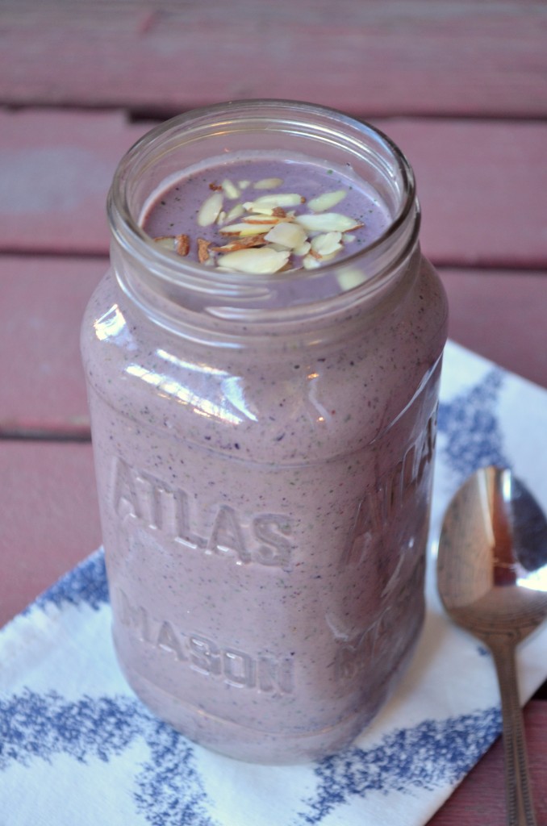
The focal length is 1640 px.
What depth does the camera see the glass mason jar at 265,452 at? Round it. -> ~37 centimetres
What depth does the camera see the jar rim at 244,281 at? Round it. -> ~36 centimetres
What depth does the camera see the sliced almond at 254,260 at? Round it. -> ~38 centimetres
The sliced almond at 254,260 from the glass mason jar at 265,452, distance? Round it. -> ~5 centimetres
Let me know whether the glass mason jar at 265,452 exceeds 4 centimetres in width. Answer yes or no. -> yes
